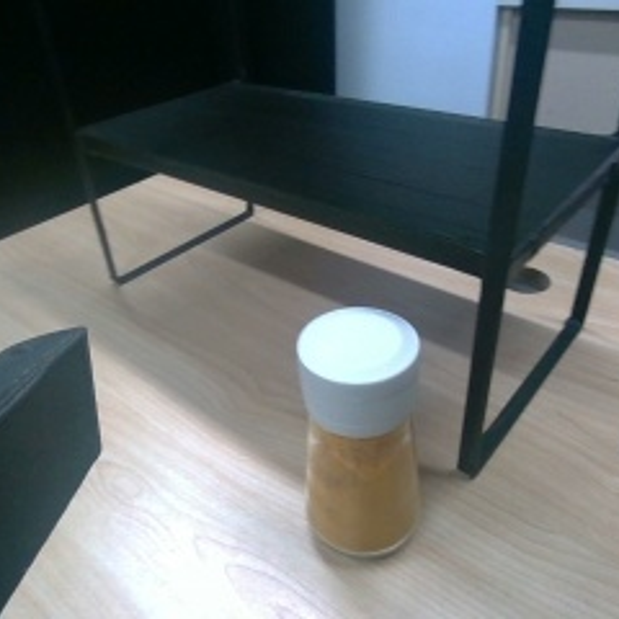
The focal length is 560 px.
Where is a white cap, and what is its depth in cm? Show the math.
Position in the image: (359, 344)
Edges: (358, 308), (358, 437)
Span in the image = 437 - 308 = 129 px
Physical span ~ 6.9 cm
Distance = focal length * physical span / span in the image = 560 * 6.9 / 129 = 30.0 cm
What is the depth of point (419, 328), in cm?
53.7
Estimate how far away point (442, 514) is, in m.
0.370
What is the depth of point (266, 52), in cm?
127.9
